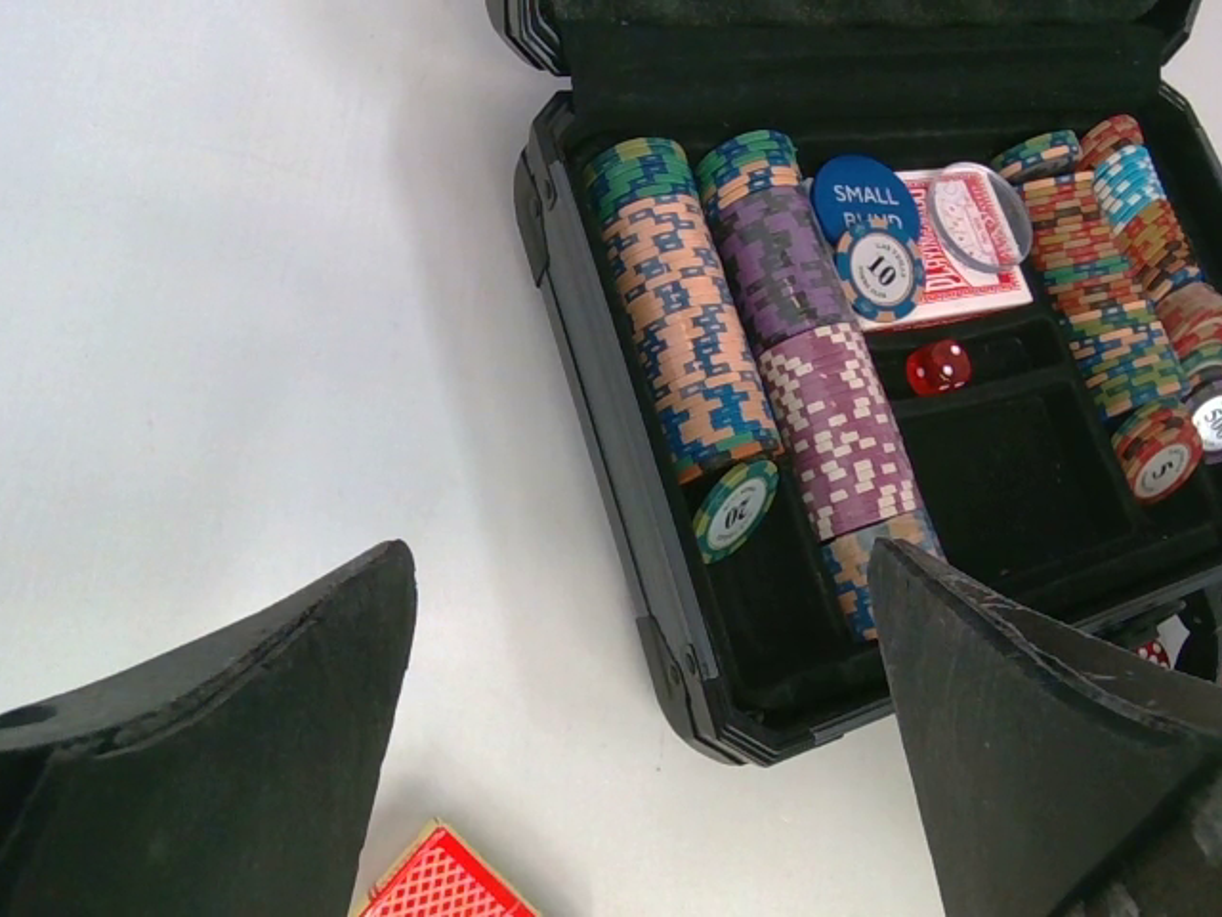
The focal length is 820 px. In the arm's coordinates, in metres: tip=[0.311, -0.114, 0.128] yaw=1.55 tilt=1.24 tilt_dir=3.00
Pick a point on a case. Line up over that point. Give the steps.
Case: at (902, 81)
Spot straight below the gripper: (516, 640)
Error right in the picture ≈ 0.126 m
Error up in the picture ≈ 0.210 m
Picture right, in the arm's axes = (cos(yaw), sin(yaw)) = (cos(1.55), sin(1.55)) = (0.021, 1.000)
Picture up, in the arm's axes = (-sin(yaw), cos(yaw)) = (-1.000, 0.021)
Move = error right × picture right + error up × picture up = 0.126 × (0.021, 1.000) + 0.210 × (-1.000, 0.021) = (-0.207, 0.130) m
Goal = tip + move = (0.311, -0.114) + (-0.207, 0.130) = (0.104, 0.016) m
Distance to move = √((-0.207)² + 0.130²) = 0.244 m
Lined up before moving (within 0.02 m)? 0.244 ≥ 0.02, so no
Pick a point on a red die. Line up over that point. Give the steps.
Red die: at (936, 363)
Spot straight below the gripper: (516, 640)
Error right in the picture ≈ 0.153 m
Error up in the picture ≈ 0.108 m
Picture right, in the arm's axes = (cos(yaw), sin(yaw)) = (cos(1.55), sin(1.55)) = (0.021, 1.000)
Picture up, in the arm's axes = (-sin(yaw), cos(yaw)) = (-1.000, 0.021)
Move = error right × picture right + error up × picture up = 0.153 × (0.021, 1.000) + 0.108 × (-1.000, 0.021) = (-0.105, 0.155) m
Goal = tip + move = (0.311, -0.114) + (-0.105, 0.155) = (0.206, 0.041) m
Distance to move = √((-0.105)² + 0.155²) = 0.187 m
Lined up before moving (within 0.02 m)? 0.187 ≥ 0.02, so no
